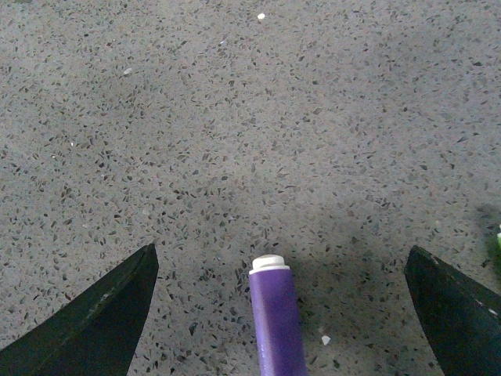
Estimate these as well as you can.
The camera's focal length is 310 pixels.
Q1. Compute the x-y correction (gripper frame, no approach) needed to point the gripper at the purple pen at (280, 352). Round it.
A1. right by 0 cm / down by 3 cm

